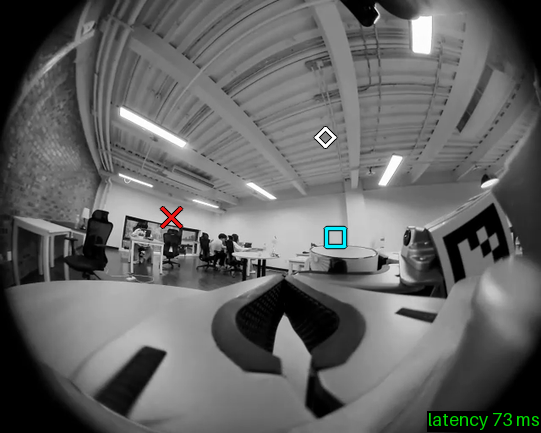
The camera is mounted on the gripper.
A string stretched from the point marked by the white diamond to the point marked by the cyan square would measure 2.6m.
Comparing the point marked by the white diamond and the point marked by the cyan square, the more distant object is the point marked by the cyan square.
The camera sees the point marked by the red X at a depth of 3.7m.
